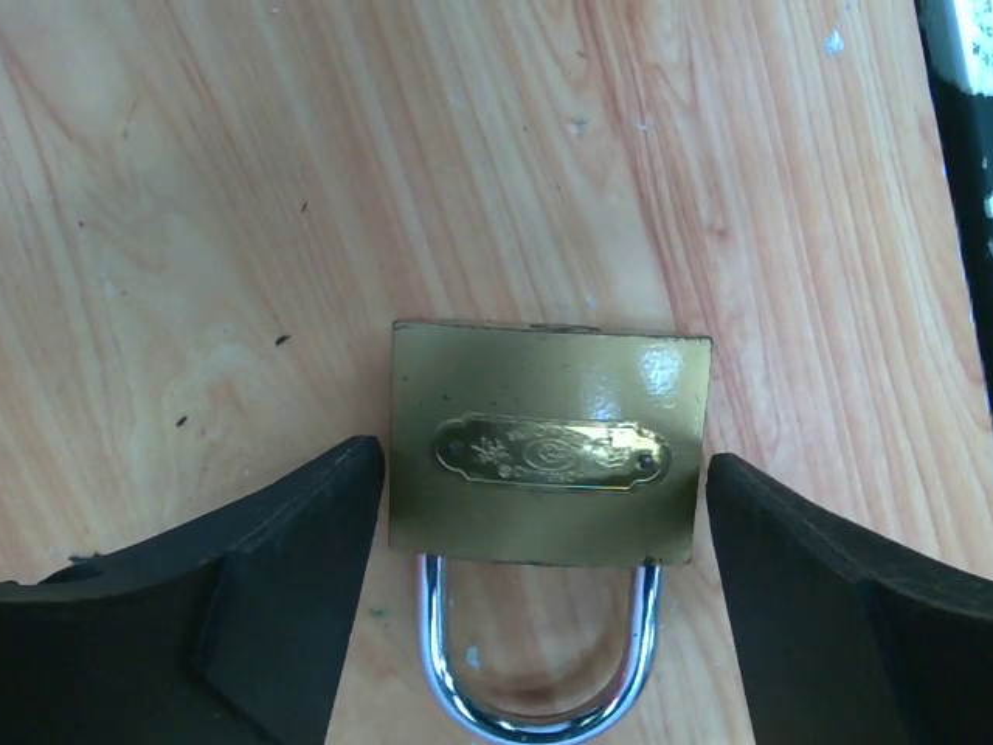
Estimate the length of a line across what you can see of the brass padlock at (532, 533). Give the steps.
Real size ≈ 6.5 cm
Edge pixels: (389, 530), (690, 538)
Apparent size = √((690 − 389)² + (538 − 530)²) = 301 px
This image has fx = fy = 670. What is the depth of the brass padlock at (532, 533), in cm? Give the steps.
Distance from the camera = focal length × real size ÷ apparent size = 670 × 6.5 ÷ 301 = 14.5 cm
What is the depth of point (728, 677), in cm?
16.8
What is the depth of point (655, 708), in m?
0.17
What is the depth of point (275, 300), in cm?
14.7
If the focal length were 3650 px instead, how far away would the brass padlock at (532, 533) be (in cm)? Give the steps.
Distance from the camera = focal length × real size ÷ apparent size = 3650 × 6.5 ÷ 301 = 78.8 cm
